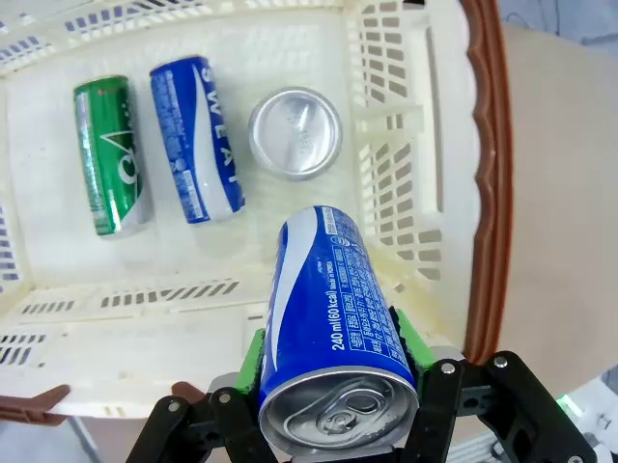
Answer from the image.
[request] If you measured from the camera, would the point at (572, 259) or the point at (132, 30) be closer?
[reply] It's the point at (132, 30).
[request] Judge whether the point at (64, 171) lies more than 70 cm away from the camera.
[reply] No
[request] Compare the depth of the point at (485, 257) and the point at (42, 337). Which is farther?
[reply] The point at (42, 337) is more distant.
[request] Estimate the distance between the camera and the point at (149, 390).
[reply] 15.1 cm, roughly.
[request] How far back from the lens is the point at (380, 39)?
[reply] I'd say 21.2 cm.
[request] Checking: how far is the point at (380, 39) from the point at (132, 30)?
[reply] Approximately 22.2 cm.
